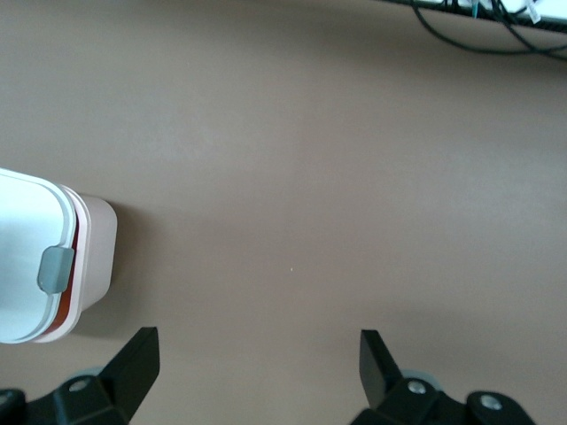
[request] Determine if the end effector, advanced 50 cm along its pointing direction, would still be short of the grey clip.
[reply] No.
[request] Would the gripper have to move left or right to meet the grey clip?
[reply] Left.
